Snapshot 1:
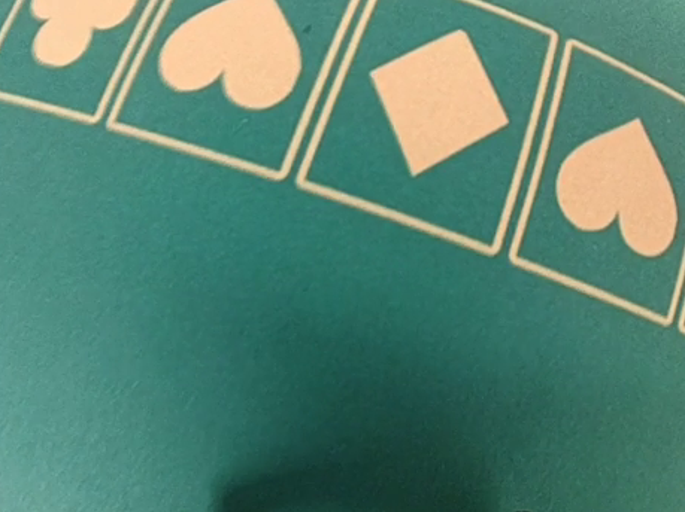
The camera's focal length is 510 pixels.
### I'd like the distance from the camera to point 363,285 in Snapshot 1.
101 mm

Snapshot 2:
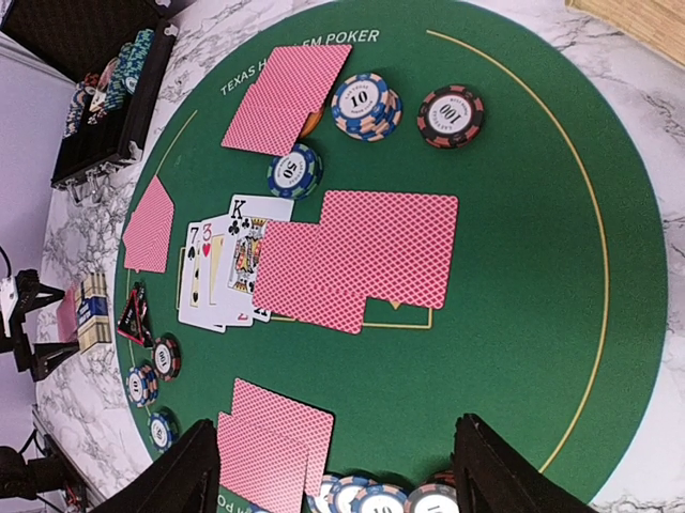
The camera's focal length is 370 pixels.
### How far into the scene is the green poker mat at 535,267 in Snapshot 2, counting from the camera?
170 mm

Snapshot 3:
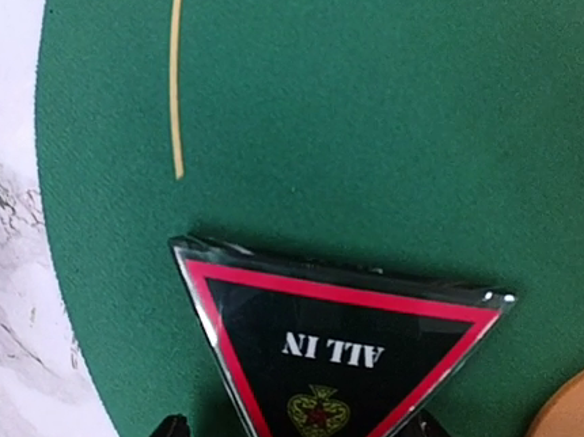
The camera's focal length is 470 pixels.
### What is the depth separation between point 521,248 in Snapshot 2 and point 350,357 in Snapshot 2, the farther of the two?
42 mm

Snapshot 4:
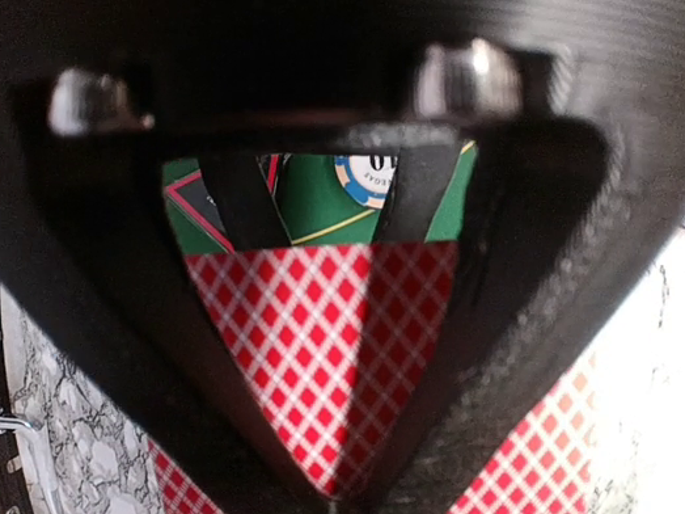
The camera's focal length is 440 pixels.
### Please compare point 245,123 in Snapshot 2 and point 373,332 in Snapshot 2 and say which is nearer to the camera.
point 373,332 in Snapshot 2

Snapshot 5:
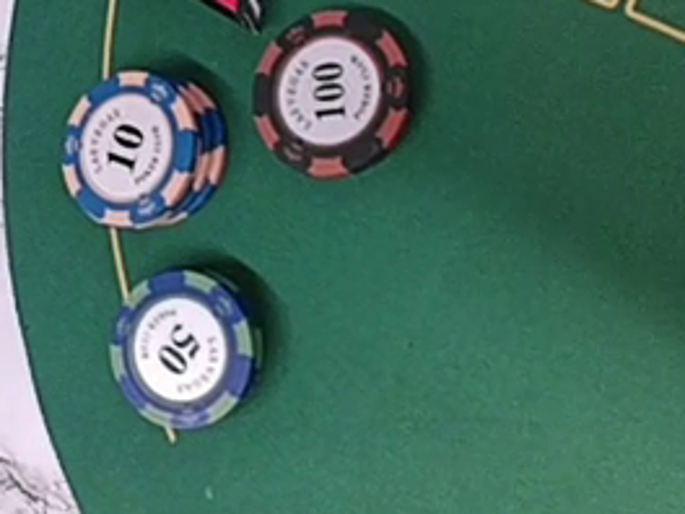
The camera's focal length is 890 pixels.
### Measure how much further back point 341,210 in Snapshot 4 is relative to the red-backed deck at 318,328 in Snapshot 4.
138 mm

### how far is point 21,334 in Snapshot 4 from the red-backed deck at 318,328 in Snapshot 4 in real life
280 mm

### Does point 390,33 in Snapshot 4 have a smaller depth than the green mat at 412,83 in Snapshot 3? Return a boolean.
true

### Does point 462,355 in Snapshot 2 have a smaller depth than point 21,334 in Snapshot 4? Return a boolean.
true

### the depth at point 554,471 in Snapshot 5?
198 mm

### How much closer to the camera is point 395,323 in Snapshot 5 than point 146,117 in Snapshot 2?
178 mm

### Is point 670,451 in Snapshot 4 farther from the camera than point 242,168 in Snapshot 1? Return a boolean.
true

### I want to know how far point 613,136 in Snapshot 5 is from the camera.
196 mm

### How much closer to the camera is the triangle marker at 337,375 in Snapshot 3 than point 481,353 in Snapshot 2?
92 mm

